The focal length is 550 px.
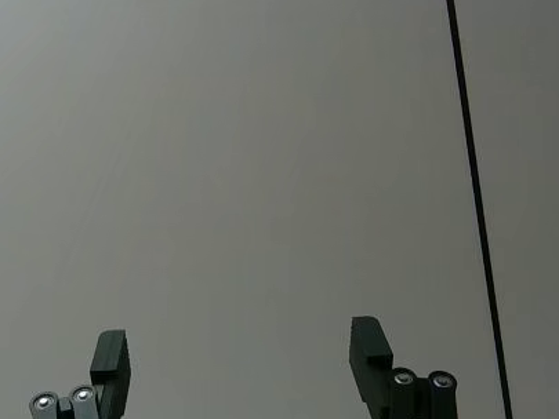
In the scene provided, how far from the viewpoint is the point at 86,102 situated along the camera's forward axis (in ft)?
1.257

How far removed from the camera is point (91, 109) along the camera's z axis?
38.3 centimetres

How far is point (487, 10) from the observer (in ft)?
1.037

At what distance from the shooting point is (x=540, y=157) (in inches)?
12.89

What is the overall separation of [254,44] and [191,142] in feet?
0.260

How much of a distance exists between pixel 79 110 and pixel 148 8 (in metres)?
0.091

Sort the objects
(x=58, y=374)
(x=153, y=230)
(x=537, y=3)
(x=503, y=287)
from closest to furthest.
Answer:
(x=537, y=3)
(x=503, y=287)
(x=153, y=230)
(x=58, y=374)

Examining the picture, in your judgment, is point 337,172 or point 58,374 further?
point 58,374

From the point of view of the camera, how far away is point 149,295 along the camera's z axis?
0.405 metres

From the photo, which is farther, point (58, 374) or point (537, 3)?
point (58, 374)

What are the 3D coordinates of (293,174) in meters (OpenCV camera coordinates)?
(0.008, -0.024, 0.362)

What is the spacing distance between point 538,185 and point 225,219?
0.195m

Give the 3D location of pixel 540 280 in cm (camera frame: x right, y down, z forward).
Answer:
(15.4, 4.2, 34.2)

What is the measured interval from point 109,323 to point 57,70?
19.7 cm

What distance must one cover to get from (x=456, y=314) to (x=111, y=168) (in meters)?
0.255

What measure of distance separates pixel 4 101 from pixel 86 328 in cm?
19.1

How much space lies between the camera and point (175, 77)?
36.4cm

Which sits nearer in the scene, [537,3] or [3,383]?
[537,3]

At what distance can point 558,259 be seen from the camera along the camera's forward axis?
337mm

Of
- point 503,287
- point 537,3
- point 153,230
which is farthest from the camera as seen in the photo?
point 153,230

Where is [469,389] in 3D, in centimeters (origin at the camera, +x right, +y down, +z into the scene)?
(12.0, 11.5, 36.6)

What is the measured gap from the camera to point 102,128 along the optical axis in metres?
0.384

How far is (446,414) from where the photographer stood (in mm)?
147
